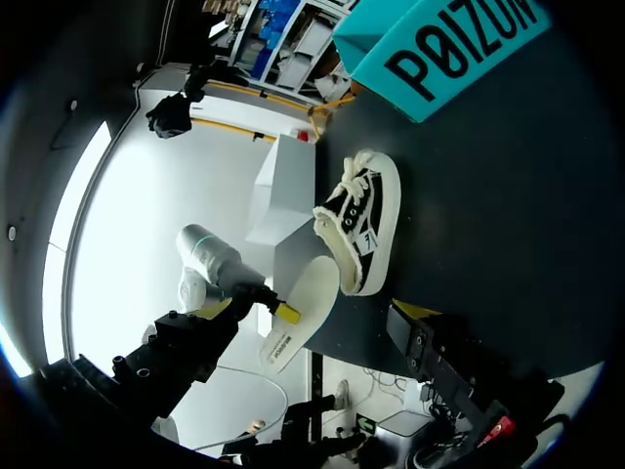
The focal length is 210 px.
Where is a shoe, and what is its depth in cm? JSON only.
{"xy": [362, 227], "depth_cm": 30.9}
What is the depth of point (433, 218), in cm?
25.9
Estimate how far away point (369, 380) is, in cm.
112.7
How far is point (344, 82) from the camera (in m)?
1.93
